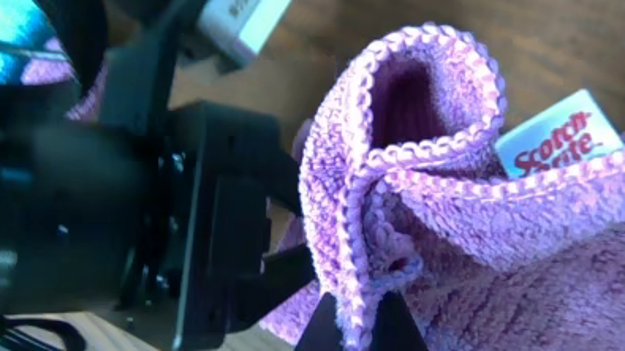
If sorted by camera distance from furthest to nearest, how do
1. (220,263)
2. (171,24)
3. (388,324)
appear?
(171,24) → (220,263) → (388,324)

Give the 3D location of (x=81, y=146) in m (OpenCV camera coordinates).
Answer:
(-0.062, -0.008, 0.145)

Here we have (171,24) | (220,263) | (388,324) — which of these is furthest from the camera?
(171,24)

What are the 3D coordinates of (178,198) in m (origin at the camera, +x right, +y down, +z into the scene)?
(-0.035, 0.006, 0.141)

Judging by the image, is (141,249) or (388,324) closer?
(388,324)

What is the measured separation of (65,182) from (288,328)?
11.3 cm

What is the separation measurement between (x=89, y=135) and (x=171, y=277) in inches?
1.89

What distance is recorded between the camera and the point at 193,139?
0.139 meters

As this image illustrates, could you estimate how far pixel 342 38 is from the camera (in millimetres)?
266

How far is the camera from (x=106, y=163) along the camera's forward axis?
14.6 cm

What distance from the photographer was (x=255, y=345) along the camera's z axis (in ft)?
0.834

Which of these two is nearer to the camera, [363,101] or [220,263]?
[363,101]

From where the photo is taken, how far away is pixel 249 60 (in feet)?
0.567

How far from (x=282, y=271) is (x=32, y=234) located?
0.081 metres

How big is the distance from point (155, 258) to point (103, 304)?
2.1cm

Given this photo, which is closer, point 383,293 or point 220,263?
point 383,293

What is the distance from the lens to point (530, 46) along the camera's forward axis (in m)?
0.224

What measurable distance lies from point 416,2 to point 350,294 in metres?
0.208

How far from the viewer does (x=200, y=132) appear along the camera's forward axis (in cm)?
13.7

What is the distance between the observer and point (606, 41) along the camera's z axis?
21.1cm

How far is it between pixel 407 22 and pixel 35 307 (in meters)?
0.197

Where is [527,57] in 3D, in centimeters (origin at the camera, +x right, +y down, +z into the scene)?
(9.8, -5.4, 22.4)

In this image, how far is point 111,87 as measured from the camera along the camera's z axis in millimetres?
174
